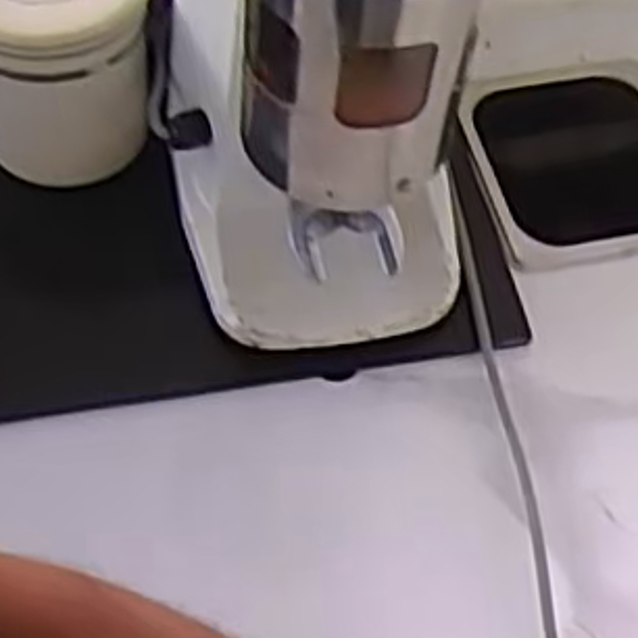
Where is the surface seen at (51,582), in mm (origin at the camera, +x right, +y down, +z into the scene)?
(-98, 96, 455)

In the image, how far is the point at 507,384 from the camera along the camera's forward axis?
800 mm

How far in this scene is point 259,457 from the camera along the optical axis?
774 millimetres

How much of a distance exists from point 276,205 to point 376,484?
0.184 metres

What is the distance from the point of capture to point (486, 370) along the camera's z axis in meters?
0.803

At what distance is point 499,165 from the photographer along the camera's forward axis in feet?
2.946

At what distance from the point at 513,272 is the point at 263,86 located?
0.270m

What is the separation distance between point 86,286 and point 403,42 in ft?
1.355

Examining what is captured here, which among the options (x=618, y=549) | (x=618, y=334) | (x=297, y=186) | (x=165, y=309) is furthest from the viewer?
(x=165, y=309)

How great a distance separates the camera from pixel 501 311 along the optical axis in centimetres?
81.7

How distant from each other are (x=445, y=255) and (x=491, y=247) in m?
0.047

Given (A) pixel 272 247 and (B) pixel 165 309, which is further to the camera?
(B) pixel 165 309

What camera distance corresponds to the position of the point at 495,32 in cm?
94.7

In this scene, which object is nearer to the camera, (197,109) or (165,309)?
(197,109)

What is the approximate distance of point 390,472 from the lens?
2.517 ft

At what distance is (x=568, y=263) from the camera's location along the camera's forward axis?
0.851 m

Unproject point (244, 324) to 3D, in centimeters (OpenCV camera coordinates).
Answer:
(-4.6, 0.3, 77.1)

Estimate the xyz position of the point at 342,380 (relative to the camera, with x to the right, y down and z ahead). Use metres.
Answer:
(0.015, 0.039, 0.789)

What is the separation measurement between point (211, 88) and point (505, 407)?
27.2cm

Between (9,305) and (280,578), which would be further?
(9,305)

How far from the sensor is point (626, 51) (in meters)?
0.950

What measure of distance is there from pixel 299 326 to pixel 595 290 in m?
0.214

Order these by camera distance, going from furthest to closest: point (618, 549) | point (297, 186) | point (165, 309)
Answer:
point (165, 309), point (618, 549), point (297, 186)
